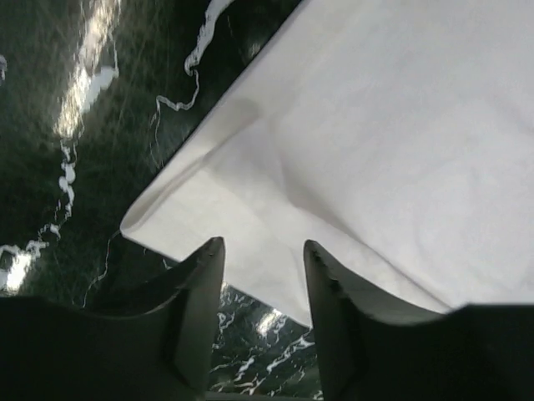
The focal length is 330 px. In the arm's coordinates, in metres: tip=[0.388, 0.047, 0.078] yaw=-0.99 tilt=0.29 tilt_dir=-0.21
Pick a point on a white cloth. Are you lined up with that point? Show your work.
White cloth: pixel (379, 123)
Spot straight below the gripper: (243, 169)
Gap right in the picture ≈ 0.084 m
Gap up in the picture ≈ 0.025 m
Picture right, in the arm's axes = (cos(yaw), sin(yaw)) = (cos(-0.99), sin(-0.99)) = (0.549, -0.836)
Picture up, in the arm's axes = (-sin(yaw), cos(yaw)) = (0.836, 0.549)
Move = gap right × picture right + gap up × picture up = 0.084 × (0.549, -0.836) + 0.025 × (0.836, 0.549) = (0.067, -0.056) m
Target = tip + move = (0.388, 0.047) + (0.067, -0.056) = (0.455, -0.009) m
Length of the move = √(0.067² + (-0.056)²) = 0.087 m
Lined up (within 0.02 m)? 0.087 ≥ 0.02, so no
